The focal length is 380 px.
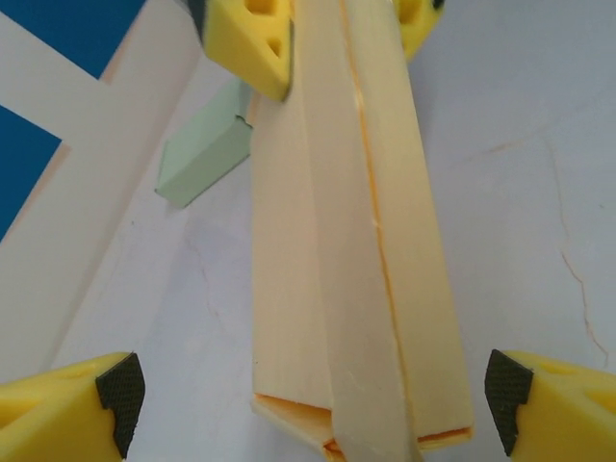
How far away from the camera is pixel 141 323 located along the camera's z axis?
1.374 ft

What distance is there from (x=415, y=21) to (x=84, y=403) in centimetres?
16.0

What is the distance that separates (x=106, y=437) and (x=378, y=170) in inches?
3.33

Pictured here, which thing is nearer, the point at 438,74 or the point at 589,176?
the point at 589,176

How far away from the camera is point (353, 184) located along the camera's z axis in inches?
3.74

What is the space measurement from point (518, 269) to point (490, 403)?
11.9cm

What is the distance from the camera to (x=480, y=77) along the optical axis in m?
0.26

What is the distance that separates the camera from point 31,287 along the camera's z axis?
533 mm

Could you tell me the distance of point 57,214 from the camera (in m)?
0.57

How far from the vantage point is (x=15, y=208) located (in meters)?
0.53

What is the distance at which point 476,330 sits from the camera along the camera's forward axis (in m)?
0.19

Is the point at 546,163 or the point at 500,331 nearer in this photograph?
the point at 500,331

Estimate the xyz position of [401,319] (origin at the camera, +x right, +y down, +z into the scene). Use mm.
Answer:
(20, 19, 81)

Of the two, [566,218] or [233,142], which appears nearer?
[566,218]

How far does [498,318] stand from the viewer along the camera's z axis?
0.19 metres

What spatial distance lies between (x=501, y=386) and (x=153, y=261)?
45.3 centimetres

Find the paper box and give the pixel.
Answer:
(346,269)

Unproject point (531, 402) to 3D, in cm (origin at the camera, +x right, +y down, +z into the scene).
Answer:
(4.5, 3.5, 7.6)
